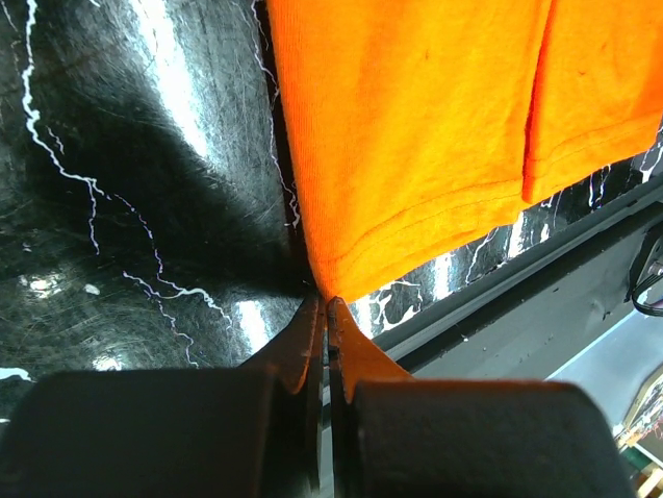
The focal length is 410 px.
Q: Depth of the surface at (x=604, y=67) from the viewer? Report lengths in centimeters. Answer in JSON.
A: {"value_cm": 17.6}
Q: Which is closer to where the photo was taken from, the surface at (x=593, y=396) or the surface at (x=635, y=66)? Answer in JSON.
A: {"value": "surface at (x=635, y=66)"}
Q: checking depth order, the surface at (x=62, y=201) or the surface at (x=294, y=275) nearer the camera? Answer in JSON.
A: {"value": "surface at (x=62, y=201)"}
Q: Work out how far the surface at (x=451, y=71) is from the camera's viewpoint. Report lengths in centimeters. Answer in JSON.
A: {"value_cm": 13.3}
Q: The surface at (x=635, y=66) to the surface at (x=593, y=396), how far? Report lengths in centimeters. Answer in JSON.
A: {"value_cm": 43.1}
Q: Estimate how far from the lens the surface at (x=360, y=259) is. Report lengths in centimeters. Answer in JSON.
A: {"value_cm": 14.5}
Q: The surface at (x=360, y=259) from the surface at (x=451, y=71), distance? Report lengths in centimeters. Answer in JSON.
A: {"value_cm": 7.0}
